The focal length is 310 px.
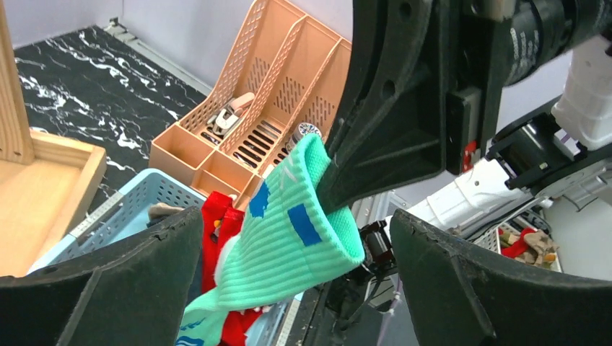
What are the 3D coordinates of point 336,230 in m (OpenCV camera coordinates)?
(0.021, 0.032, 0.183)

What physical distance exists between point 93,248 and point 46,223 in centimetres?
8.1

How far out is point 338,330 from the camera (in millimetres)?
534

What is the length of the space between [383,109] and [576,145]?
0.35 metres

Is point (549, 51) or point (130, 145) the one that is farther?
point (130, 145)

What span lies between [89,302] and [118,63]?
0.77m

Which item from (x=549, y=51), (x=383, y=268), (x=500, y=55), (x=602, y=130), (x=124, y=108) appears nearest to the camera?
(x=500, y=55)

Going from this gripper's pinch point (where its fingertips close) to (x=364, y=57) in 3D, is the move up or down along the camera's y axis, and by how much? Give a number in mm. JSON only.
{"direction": "up", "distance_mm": 78}

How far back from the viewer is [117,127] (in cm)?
58.8

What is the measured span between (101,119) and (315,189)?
22.50 inches

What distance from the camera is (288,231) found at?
177mm

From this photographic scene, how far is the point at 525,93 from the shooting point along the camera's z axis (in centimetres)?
58.4

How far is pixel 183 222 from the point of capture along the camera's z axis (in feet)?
0.41

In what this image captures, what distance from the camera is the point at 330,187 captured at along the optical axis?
0.17m

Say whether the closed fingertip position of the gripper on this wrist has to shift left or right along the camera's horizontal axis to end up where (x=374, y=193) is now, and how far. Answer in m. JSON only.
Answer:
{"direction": "right", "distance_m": 0.046}

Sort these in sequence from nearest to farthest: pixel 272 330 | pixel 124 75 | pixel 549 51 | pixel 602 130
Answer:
pixel 549 51 → pixel 602 130 → pixel 272 330 → pixel 124 75

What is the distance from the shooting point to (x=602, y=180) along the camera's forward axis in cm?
57.7

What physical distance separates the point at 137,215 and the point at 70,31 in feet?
1.62

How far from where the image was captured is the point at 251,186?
21.75 inches

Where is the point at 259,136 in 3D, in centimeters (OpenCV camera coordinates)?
(-9.6, -9.3, 73.6)

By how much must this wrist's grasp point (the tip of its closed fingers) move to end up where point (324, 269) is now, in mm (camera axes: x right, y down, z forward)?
(15, 33, 19)

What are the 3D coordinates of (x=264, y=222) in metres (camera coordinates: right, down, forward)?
(-0.022, 0.029, 0.193)

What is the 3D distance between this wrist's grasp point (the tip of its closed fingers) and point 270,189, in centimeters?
4.5

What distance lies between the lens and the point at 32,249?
0.41 metres

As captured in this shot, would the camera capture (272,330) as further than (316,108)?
No

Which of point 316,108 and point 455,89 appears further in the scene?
point 316,108

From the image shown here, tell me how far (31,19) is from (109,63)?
0.14 meters
